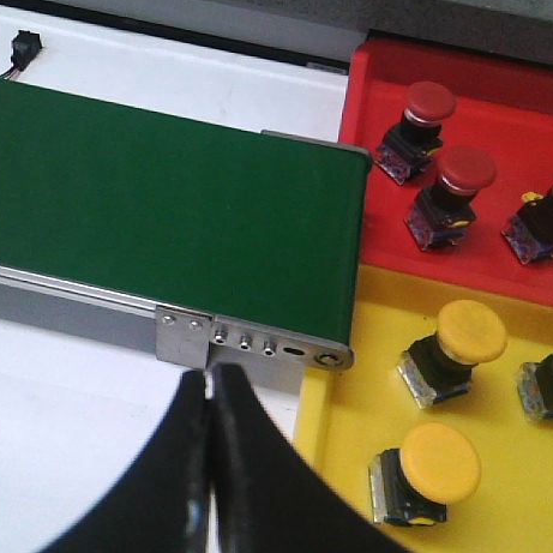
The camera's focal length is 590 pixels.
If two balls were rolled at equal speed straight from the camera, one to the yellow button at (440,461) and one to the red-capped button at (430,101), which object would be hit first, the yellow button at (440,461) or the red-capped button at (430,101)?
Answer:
the yellow button
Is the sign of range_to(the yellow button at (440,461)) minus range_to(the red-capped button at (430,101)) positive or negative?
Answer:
negative
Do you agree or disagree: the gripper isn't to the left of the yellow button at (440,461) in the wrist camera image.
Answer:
disagree
